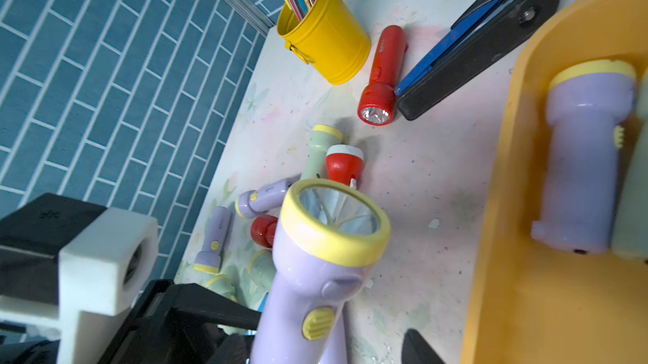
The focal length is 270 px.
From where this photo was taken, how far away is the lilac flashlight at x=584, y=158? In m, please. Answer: It's about 0.179 m away.
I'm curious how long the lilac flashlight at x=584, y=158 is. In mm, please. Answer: It's 126 mm long.
